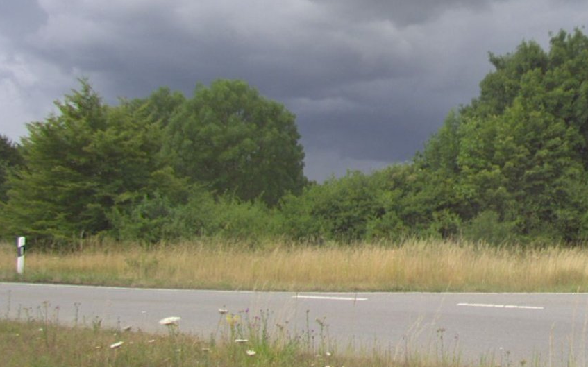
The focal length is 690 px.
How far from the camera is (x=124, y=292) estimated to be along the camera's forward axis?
1479cm

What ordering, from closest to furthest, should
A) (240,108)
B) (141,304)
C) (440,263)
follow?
(141,304), (440,263), (240,108)

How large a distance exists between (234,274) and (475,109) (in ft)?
62.5

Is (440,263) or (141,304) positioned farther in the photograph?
(440,263)

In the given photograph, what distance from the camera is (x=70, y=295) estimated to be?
14404 millimetres

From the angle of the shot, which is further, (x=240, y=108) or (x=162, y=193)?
(x=240, y=108)

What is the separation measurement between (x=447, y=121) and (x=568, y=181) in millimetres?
5546

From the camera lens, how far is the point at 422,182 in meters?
28.0

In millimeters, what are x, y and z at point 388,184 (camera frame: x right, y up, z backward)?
(3831, -35, -27798)

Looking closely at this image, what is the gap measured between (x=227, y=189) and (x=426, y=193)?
990cm

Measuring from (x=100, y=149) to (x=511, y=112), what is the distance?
639 inches

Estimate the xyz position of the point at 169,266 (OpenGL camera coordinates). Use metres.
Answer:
(-3.44, -2.28, -20.32)

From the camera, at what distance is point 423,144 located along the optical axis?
3079 cm

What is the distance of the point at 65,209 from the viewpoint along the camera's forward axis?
30.6m

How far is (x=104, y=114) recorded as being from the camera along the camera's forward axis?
30.3m

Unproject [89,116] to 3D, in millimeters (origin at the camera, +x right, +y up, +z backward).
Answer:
(-7786, 2508, -28484)

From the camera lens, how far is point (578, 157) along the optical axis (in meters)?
27.7

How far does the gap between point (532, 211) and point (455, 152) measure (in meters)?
3.97

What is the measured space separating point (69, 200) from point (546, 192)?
18.3m

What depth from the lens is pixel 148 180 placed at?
2998 centimetres

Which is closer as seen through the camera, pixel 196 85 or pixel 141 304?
pixel 141 304

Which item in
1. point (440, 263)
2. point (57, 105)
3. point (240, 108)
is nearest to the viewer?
point (440, 263)

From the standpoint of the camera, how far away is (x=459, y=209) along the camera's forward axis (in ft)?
86.8
